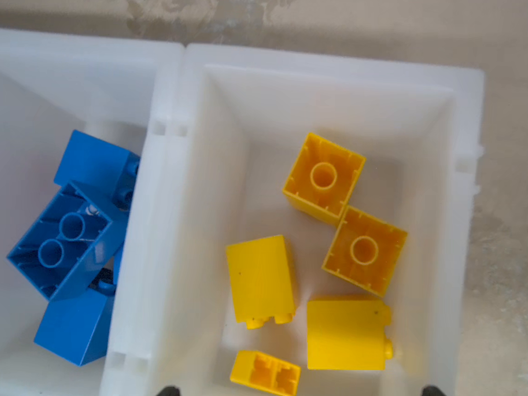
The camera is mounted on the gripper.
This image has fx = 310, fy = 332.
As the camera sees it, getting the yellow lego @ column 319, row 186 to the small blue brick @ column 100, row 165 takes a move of 0.125 m left, 0.013 m up and 0.014 m forward.
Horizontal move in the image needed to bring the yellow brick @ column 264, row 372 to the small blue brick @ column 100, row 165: left.
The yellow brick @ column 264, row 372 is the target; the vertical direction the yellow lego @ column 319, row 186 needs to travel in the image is down.
